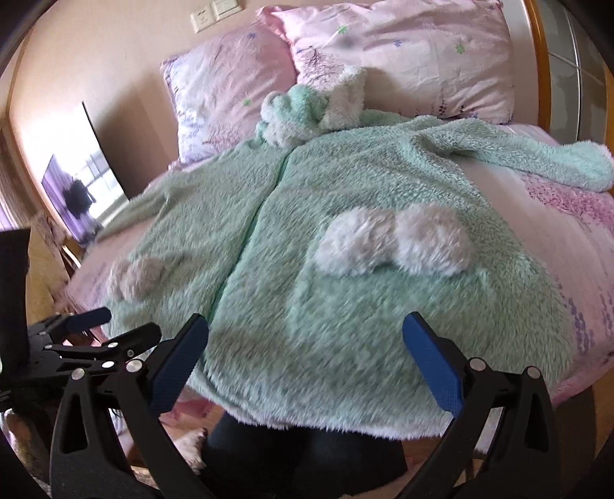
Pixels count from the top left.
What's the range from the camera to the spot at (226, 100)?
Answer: 502 millimetres.
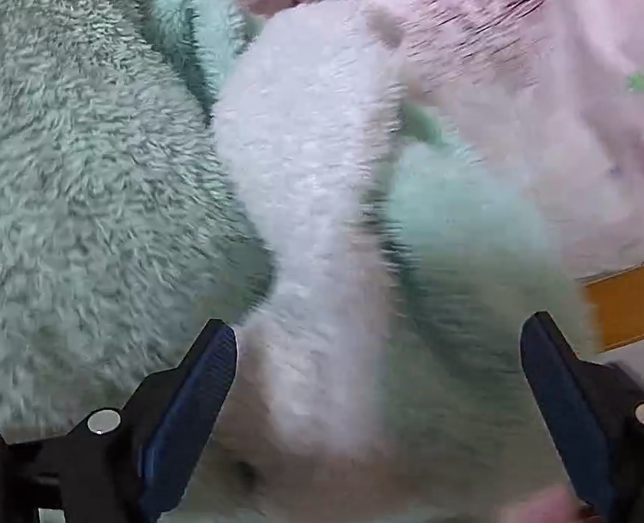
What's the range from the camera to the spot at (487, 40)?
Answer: 301 millimetres.
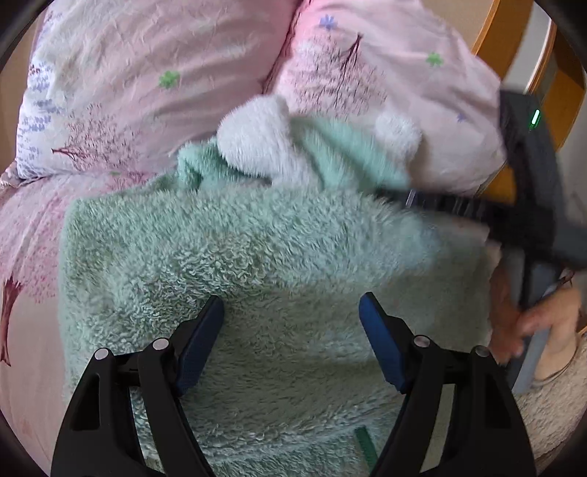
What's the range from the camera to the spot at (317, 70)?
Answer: 215 millimetres.
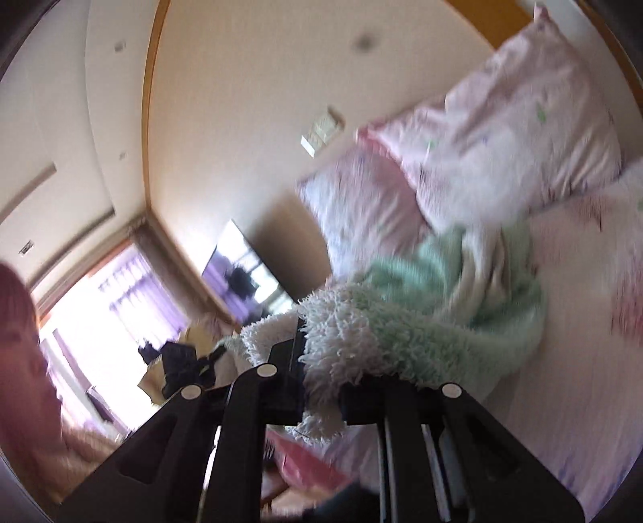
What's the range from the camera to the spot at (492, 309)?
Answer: 256 millimetres.
